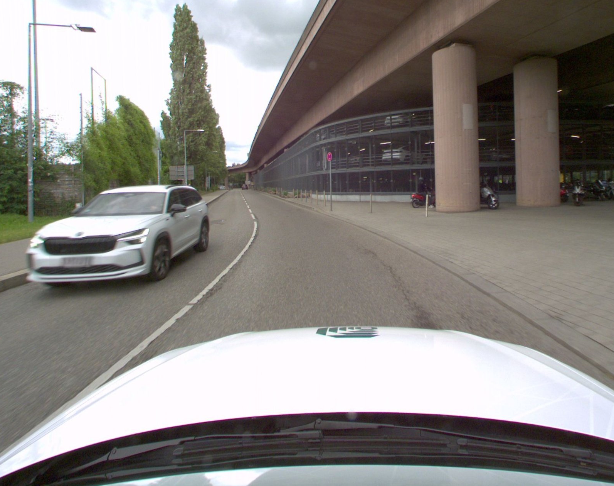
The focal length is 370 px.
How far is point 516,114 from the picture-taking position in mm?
17358

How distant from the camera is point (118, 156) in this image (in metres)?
24.3

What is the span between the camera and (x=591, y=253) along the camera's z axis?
20.8ft

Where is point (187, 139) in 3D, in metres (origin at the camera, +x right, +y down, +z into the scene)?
(-17.71, -15.47, 56.42)

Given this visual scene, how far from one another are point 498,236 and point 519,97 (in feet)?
40.3

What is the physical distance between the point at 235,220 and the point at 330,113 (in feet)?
64.3

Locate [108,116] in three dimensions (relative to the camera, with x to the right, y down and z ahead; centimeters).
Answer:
(-1222, -781, 2358)

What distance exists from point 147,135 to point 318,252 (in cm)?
2827

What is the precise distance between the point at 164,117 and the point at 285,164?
2017cm

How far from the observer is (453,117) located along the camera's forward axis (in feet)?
50.9

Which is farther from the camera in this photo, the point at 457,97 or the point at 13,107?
the point at 13,107

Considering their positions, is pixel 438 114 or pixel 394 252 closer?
pixel 394 252

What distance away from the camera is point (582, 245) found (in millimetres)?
7009

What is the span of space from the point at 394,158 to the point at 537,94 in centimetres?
1121

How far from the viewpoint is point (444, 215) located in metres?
14.5

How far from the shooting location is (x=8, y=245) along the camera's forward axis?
1010 centimetres

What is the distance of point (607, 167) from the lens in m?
22.2

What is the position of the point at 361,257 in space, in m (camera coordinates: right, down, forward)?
(1.12, 0.27, 7.49)

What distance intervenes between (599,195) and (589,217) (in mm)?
12050

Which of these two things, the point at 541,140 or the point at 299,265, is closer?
the point at 299,265

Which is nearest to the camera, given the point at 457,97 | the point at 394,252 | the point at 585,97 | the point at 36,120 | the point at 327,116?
the point at 394,252

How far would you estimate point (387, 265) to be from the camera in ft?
22.0

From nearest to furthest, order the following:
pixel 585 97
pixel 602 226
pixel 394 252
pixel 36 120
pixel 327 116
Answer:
pixel 394 252, pixel 602 226, pixel 36 120, pixel 585 97, pixel 327 116
